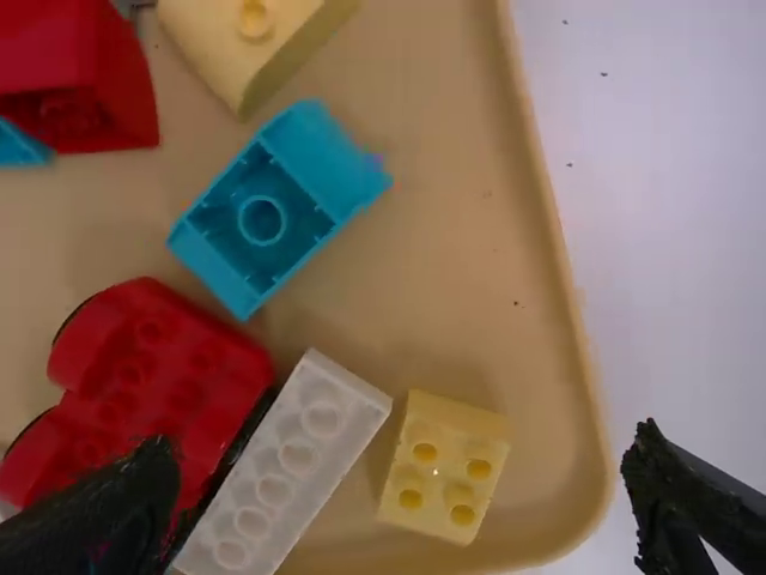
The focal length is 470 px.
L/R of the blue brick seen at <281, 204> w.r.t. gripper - left
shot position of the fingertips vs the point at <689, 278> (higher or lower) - lower
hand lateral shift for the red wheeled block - 3.0 in left
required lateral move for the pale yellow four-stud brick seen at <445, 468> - right
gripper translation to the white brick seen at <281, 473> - 1.5 in left, 1.9 in down, 1.6 in forward
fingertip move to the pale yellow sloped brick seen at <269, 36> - 1.2 in left, 3.1 in up, 2.5 in forward
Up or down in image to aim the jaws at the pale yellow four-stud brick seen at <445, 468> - down
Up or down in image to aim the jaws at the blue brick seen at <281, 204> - up
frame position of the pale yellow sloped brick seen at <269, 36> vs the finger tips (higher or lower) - higher
